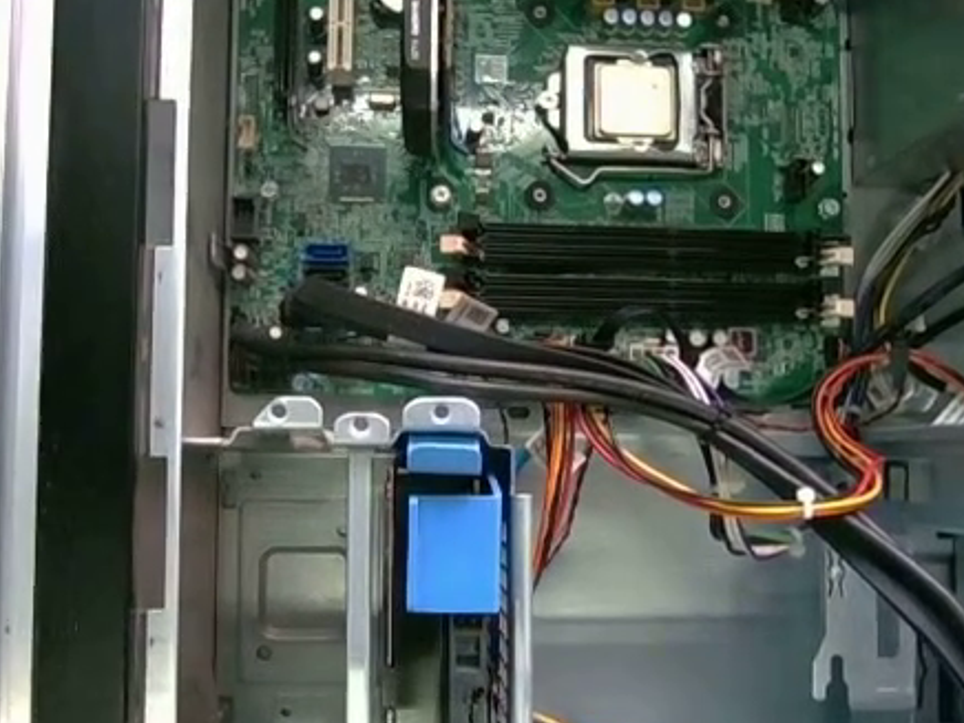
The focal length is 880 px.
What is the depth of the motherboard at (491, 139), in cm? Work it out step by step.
Real size ≈ 24.4 cm
Edge pixels: (231, 139), (841, 139)
Apparent size = 841 - 231 = 610 px
Distance from the camera = focal length × real size / apparent size = 880 × 24.4 / 610 = 35.2 cm
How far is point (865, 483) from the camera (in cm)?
26.9
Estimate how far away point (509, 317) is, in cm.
33.5
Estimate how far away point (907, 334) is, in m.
0.35
